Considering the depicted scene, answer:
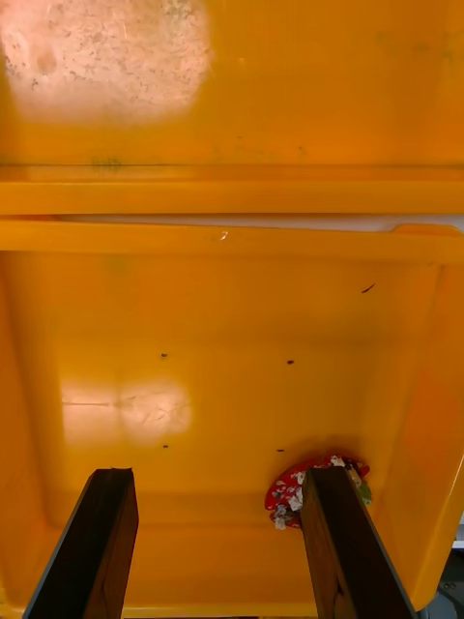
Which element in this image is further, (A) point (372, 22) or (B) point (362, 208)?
(A) point (372, 22)

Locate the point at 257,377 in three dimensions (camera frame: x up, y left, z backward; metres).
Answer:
(-0.059, -0.026, -0.290)

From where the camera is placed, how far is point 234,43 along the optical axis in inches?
8.27

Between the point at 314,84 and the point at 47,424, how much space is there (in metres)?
0.308

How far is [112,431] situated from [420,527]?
248mm

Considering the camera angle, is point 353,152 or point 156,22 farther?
point 353,152

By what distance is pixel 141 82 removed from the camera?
0.216 metres

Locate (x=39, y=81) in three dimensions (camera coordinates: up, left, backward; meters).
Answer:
(0.124, 0.105, -0.214)

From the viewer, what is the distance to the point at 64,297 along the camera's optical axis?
0.859ft

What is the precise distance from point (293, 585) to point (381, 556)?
0.967 feet

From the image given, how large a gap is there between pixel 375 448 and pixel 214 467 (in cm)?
13.7

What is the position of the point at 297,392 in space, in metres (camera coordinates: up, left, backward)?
(-0.072, -0.058, -0.295)

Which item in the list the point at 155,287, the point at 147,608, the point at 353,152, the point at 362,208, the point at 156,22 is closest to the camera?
the point at 362,208

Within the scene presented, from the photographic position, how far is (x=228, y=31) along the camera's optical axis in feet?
0.682

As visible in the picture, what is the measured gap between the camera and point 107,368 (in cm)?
28.4

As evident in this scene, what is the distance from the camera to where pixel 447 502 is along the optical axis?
0.257 metres

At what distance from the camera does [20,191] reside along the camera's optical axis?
6.81 inches

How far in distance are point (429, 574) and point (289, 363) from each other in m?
0.193

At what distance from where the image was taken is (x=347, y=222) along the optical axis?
0.640 feet

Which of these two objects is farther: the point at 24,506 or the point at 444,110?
the point at 24,506

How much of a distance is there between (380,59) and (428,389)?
0.221 meters

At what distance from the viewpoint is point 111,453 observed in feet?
1.027

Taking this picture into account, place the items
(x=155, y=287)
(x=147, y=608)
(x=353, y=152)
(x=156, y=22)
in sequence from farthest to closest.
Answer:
(x=147, y=608) > (x=155, y=287) > (x=353, y=152) > (x=156, y=22)
